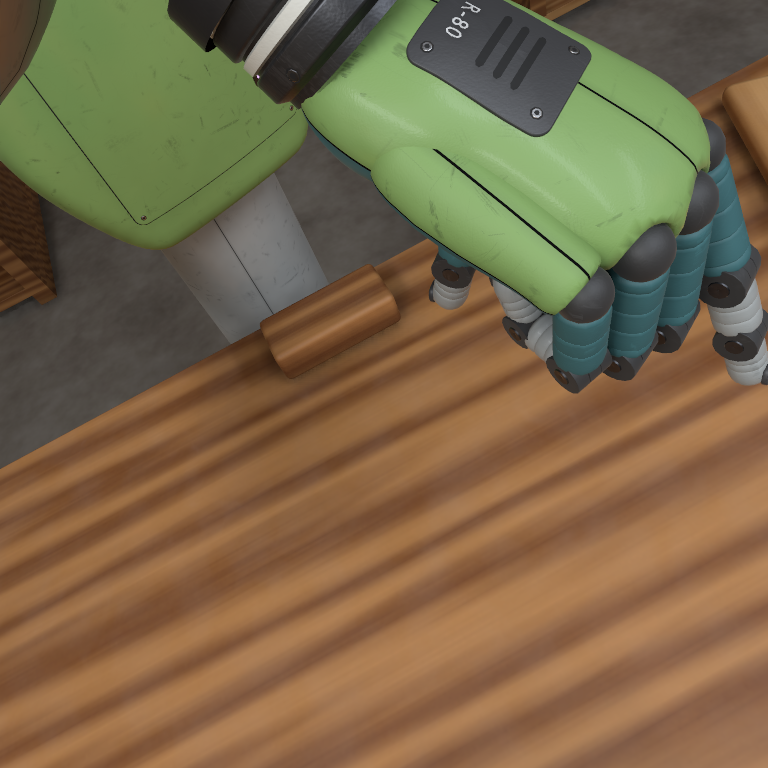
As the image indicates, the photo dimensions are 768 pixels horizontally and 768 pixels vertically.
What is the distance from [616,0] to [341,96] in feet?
8.950

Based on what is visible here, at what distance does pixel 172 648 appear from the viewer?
562 mm

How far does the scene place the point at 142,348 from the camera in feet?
6.837

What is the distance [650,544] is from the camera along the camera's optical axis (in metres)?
0.508

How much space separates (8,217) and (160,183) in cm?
205.7

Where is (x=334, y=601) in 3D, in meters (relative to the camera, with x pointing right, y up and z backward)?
(-0.040, -0.174, -0.548)

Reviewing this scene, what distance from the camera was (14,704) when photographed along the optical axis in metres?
0.572

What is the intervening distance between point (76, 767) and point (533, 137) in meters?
0.578

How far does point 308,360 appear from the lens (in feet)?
2.205

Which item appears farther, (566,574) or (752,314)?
(566,574)

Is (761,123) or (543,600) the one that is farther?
(761,123)

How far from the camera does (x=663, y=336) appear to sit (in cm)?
21.7

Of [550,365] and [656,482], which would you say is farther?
[656,482]

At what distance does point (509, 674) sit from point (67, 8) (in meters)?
0.547

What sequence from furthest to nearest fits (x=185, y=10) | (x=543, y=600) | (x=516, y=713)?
1. (x=543, y=600)
2. (x=516, y=713)
3. (x=185, y=10)

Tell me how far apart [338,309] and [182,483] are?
0.732ft

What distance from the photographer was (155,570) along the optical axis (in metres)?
0.607

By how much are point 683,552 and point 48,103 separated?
559 millimetres

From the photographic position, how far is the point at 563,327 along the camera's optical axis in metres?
0.179

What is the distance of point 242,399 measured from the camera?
689 millimetres

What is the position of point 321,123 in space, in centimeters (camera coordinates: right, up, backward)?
(-1.6, 6.7, -17.5)

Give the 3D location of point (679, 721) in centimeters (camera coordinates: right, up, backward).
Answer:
(19.1, -21.8, -44.2)

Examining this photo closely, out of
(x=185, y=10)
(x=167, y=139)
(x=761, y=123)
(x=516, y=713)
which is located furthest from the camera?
(x=761, y=123)
